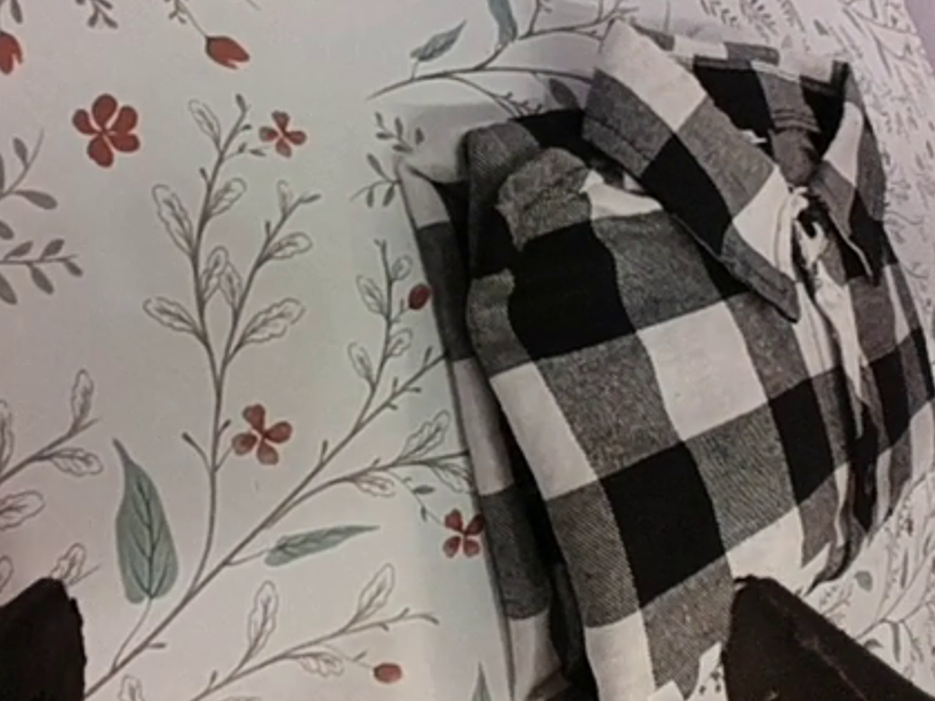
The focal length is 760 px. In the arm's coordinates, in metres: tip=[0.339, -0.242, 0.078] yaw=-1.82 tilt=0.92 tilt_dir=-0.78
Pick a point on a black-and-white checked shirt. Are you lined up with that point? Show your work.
Black-and-white checked shirt: pixel (693, 386)
Going straight down, the gripper lands at: (214, 568)
Error right in the picture ≈ 0.127 m
Error up in the picture ≈ 0.046 m
Picture right, in the arm's axes = (cos(yaw), sin(yaw)) = (cos(-1.82), sin(-1.82)) = (-0.247, -0.969)
Picture up, in the arm's axes = (-sin(yaw), cos(yaw)) = (0.969, -0.247)
Move = error right * picture right + error up * picture up = 0.127 * (-0.247, -0.969) + 0.046 * (0.969, -0.247) = (0.013, -0.134) m
Target = tip + move = (0.339, -0.242) + (0.013, -0.134) = (0.352, -0.376) m
Length of the move = sqrt(0.013^2 + (-0.134)^2) = 0.135 m
Lined up (within 0.02 m)? 0.135 >= 0.02, so no
